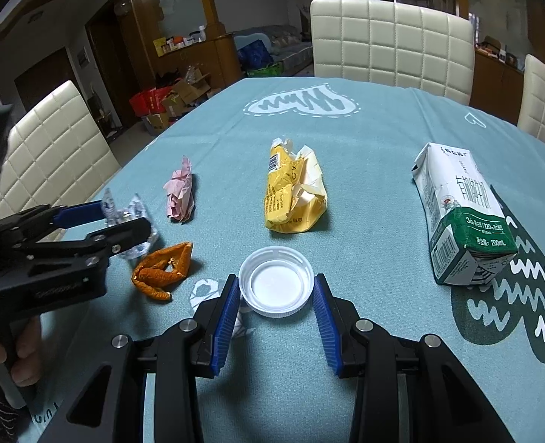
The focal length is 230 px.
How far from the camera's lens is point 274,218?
142 millimetres

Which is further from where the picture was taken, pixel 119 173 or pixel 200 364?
pixel 119 173

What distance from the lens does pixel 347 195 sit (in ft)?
0.55

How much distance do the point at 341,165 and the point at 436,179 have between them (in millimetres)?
86

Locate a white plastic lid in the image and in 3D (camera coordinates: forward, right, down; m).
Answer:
(276, 287), at (0.124, 0.002, 0.036)

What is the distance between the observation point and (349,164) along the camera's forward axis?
19.2cm

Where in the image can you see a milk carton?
(462,215)

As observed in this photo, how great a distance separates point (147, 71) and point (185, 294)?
270.2 centimetres

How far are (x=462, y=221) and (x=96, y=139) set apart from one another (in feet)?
2.27

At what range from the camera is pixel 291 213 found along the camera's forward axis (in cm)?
14.2

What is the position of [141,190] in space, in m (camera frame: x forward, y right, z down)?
(0.220, -0.140, -0.033)

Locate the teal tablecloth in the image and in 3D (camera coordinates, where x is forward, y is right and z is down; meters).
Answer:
(371, 136), at (0.221, 0.105, -0.091)

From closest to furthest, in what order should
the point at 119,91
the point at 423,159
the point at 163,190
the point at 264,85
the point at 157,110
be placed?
the point at 423,159 → the point at 163,190 → the point at 264,85 → the point at 157,110 → the point at 119,91

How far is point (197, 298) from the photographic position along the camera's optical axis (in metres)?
0.13

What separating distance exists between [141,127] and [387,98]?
10.572ft

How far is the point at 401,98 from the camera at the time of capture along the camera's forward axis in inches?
11.54

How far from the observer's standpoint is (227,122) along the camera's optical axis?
290mm

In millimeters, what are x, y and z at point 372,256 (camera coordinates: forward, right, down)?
(132, 61, 21)

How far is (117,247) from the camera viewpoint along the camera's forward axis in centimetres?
11.7

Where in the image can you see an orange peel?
(165, 268)

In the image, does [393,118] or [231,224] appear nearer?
[231,224]
